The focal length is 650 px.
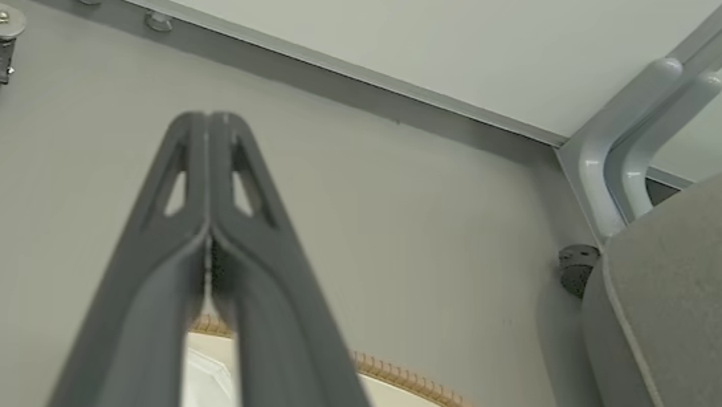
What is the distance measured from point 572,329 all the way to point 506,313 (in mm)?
91

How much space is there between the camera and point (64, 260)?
537 millimetres

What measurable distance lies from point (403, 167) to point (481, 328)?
20.8 cm

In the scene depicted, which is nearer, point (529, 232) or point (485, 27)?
point (485, 27)

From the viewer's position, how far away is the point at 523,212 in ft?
3.025

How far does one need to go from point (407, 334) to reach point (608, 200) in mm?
351

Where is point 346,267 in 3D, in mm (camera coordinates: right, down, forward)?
(-16, 64, 708)

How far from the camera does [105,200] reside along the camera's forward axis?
59.3cm

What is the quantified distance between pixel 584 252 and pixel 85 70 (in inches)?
24.43

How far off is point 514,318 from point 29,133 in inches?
21.92

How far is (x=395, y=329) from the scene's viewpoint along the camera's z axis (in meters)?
0.696

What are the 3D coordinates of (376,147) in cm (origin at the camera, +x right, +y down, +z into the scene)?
(2.1, -7.2, 84.9)

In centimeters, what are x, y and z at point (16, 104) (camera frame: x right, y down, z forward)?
(-34.3, -9.6, 59.5)

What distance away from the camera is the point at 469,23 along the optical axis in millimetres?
766

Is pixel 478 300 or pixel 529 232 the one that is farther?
pixel 529 232

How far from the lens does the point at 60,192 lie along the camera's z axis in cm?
57.0

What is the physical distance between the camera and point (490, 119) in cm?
89.3

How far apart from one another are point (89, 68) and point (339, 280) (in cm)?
35.5

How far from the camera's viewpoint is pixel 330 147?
2.644ft

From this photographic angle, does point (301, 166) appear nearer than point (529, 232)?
Yes

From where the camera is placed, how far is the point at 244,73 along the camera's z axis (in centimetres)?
80.4
